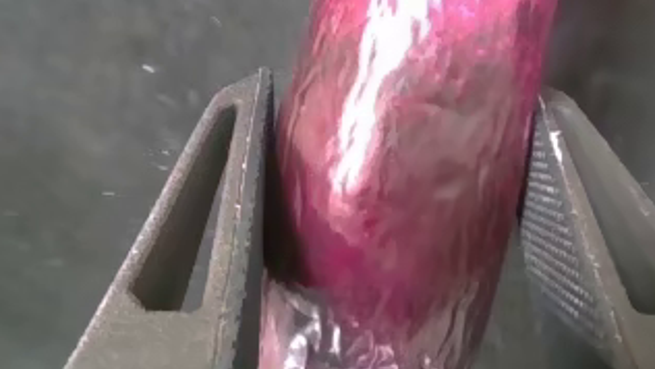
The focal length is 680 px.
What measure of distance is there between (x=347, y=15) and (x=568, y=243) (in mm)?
47

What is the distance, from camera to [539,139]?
0.359 feet

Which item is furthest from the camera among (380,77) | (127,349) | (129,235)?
(129,235)

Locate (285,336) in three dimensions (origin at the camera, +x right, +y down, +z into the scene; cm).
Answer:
(-0.7, 2.5, 11.5)

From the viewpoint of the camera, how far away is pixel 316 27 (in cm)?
10.7

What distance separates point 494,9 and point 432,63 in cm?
1.2

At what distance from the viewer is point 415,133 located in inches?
3.93

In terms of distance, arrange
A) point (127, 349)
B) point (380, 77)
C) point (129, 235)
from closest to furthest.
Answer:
point (127, 349) → point (380, 77) → point (129, 235)

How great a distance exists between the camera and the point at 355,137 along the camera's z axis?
101 millimetres

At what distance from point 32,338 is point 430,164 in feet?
0.662

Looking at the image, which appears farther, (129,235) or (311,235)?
(129,235)

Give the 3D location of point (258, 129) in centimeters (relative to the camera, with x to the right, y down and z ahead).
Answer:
(-1.1, -0.9, 11.1)

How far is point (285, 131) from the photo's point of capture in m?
0.111

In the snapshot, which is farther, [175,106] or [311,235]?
[175,106]

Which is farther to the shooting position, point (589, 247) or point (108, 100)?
point (108, 100)

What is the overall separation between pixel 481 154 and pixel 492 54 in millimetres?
15

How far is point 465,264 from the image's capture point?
0.109 metres

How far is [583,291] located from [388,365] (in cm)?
3.8

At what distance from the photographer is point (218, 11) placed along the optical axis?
200 mm

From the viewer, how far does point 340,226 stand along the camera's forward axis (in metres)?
0.104

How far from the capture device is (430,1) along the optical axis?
0.319 ft

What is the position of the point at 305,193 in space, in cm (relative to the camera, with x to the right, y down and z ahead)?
(-0.3, 0.1, 10.6)
